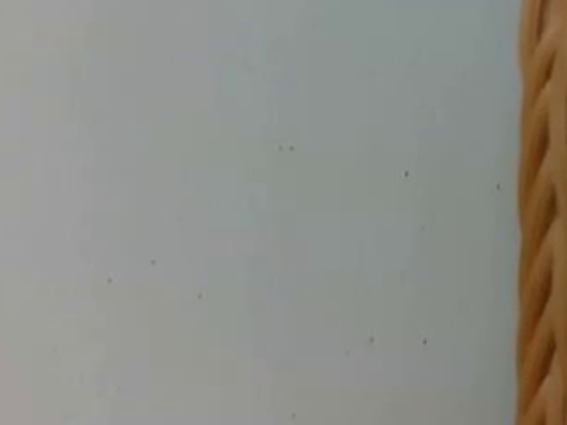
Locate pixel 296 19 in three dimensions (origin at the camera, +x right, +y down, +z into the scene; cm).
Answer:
(0.3, -4.3, 25.0)

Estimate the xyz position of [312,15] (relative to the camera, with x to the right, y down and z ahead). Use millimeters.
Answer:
(7, -44, 251)

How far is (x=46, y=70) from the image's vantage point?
0.227 metres

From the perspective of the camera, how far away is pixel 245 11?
0.244 metres

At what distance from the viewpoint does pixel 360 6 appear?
0.255 metres

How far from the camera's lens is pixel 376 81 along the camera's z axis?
0.256m

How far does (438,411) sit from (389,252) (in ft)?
0.129

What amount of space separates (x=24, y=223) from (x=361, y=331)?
0.079 meters

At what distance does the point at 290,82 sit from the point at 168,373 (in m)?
0.069

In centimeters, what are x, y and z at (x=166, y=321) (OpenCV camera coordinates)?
(-2.5, 2.3, 23.9)

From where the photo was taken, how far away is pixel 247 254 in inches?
9.70

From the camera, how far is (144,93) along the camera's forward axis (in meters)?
0.236

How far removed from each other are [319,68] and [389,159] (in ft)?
0.087

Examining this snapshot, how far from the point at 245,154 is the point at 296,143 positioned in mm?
12

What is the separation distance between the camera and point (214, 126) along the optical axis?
242 mm

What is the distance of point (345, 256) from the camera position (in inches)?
10.02

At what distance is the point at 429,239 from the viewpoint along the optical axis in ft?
0.855

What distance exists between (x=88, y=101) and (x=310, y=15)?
54 mm
